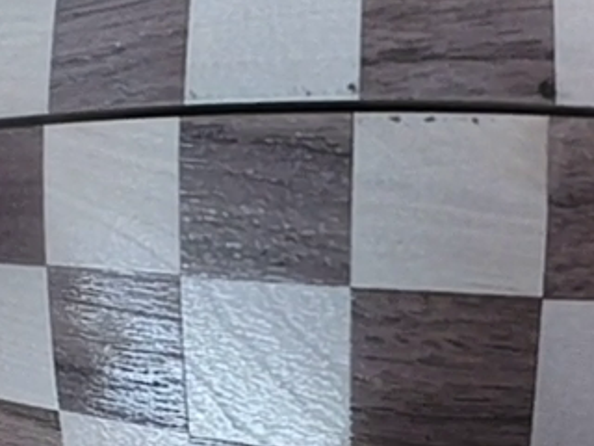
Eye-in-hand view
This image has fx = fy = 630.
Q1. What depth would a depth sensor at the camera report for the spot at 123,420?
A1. 11.6 centimetres

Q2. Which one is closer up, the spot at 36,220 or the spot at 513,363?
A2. the spot at 513,363

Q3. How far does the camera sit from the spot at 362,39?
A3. 9.8 centimetres

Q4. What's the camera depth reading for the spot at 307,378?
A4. 10.4 centimetres

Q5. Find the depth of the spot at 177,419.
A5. 11.2 centimetres

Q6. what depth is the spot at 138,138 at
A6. 11.1 centimetres

